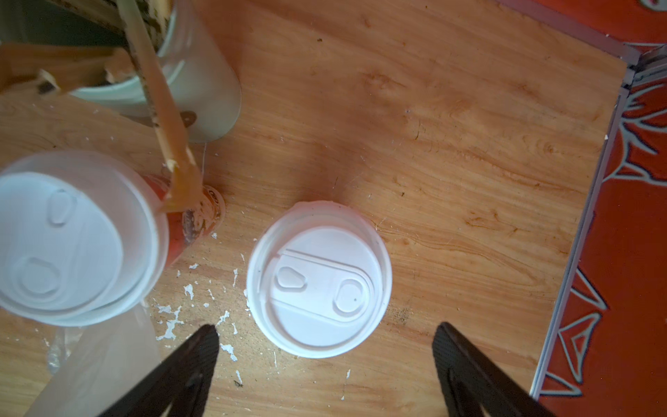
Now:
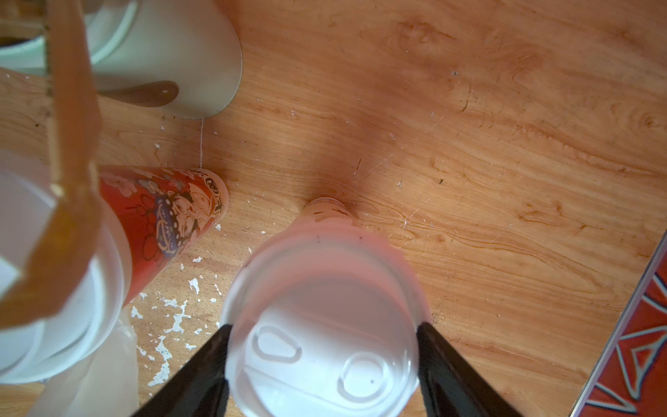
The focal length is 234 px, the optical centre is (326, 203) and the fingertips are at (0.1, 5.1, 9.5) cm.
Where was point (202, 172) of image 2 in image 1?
[204, 185]
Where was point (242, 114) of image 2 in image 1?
[240, 140]
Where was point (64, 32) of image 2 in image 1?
[151, 78]
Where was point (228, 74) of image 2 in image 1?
[231, 108]
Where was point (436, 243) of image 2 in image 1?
[402, 246]
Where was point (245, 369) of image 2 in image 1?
[270, 301]
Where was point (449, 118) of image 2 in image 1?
[405, 145]
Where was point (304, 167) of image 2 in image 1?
[291, 182]
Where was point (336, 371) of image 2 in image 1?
[331, 295]
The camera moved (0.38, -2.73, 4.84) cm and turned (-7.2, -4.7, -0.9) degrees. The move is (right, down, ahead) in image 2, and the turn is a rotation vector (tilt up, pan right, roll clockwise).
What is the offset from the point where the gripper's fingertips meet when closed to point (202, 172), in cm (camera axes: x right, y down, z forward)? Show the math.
Same point in image 1: (204, 185)
Lens distortion: small
With the camera's turn undone = (204, 185) rotated by (7.2, 4.7, 0.9) degrees = (226, 154)
Disparity in x = 226 - 202 = 24 px
Pixels from centre = 226 - 326 = -100 px
Depth = (focal length * move right - pixels from centre * move ahead) / disparity = (234 * 0.38 - (-100) * 4.84) / 24 = (88.92 - (-484)) / 24 = 572.92 / 24 = 23.9 cm
Right of the camera: about -12.7 cm
Down from the camera: about -3.0 cm
From the fingertips = (right, down, depth) - fingertips = (-12.7, -3.0, 23.9) - (0.1, 5.1, 9.5) = (-12.8, -8.1, 14.4) cm
Is that point where the fingertips would close? no
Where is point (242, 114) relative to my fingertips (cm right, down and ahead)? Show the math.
Same point in image 1: (240, 140)
Lens distortion: small
With the camera's turn undone = (240, 140) rotated by (7.2, 4.7, 0.9) degrees = (259, 108)
Disparity in x = 259 - 242 = 17 px
Pixels from centre = 259 - 326 = -67 px
Depth = (focal length * move right - pixels from centre * move ahead) / disparity = (234 * 0.38 - (-67) * 4.84) / 17 = (88.92 - (-324.28)) / 17 = 413.2 / 17 = 24.3 cm
Right of the camera: about -8.7 cm
Down from the camera: about -8.6 cm
From the fingertips = (right, down, depth) - fingertips = (-8.7, -8.6, 24.3) - (0.1, 5.1, 9.5) = (-8.8, -13.7, 14.8) cm
Is that point where the fingertips would close? no
